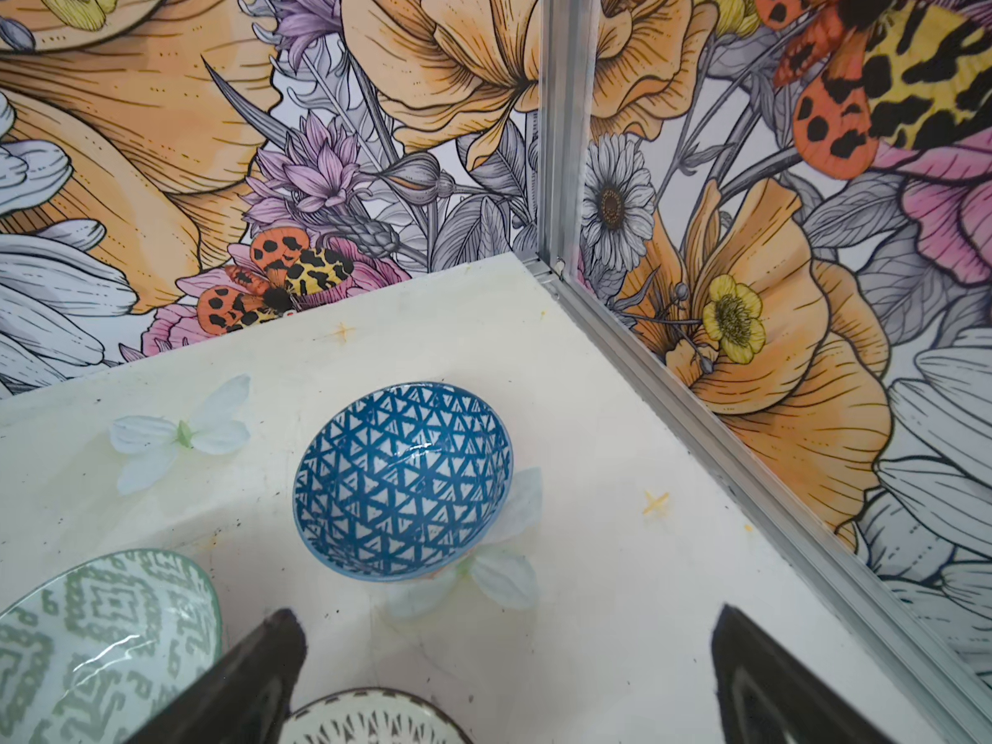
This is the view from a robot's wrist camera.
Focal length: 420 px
- Please state the horizontal and vertical adjustment that aligns the gripper's axis with the black-white bowl seen at column 372, row 718. Roughly is fine. Write numbers in words.
- left: five centimetres; down: nine centimetres
- To get my fingers lined up with the dark-blue bowl seen at column 402, row 481, which way and how far do I move sideways? Roughly is fine. Write numbers in words.
- left: seven centimetres
- How far must the end effector move forward until its tips are level with the dark-blue bowl seen at column 402, row 481? Roughly is fine. Write numbers in words.
- sixteen centimetres
- What's the forward offset of the black-white bowl seen at column 372, row 718 from the fingertips along the tool axis? Roughly is fine. Write numbers in words.
- three centimetres
